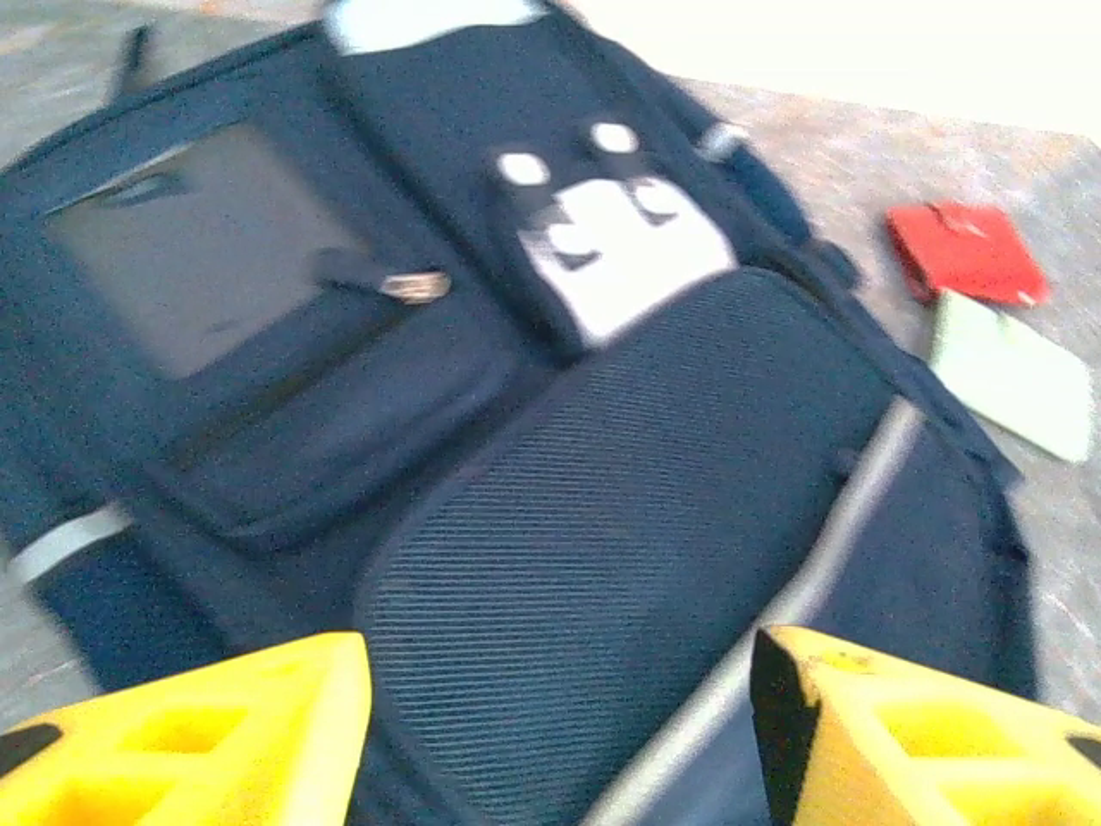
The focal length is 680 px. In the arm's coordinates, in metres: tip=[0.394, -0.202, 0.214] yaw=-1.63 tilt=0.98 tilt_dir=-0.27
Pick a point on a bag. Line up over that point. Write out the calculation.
Bag: at (422, 334)
Where the gripper would land: (434, 723)
Offset right in the image ≈ -0.015 m
Offset up in the image ≈ 0.120 m
Image right, in the arm's axes = (cos(yaw), sin(yaw)) = (cos(-1.63), sin(-1.63)) = (-0.059, -0.998)
Image up, in the arm's axes = (-sin(yaw), cos(yaw)) = (0.998, -0.059)
Move = offset right × image right + offset up × image up = -0.015 × (-0.059, -0.998) + 0.120 × (0.998, -0.059) = (0.121, 0.008) m
Goal = tip + move = (0.394, -0.202) + (0.121, 0.008) = (0.515, -0.194) m
Distance to move = √(0.121² + 0.008²) = 0.121 m
Already lined up (within 0.02 m)? 0.121 ≥ 0.02, so no
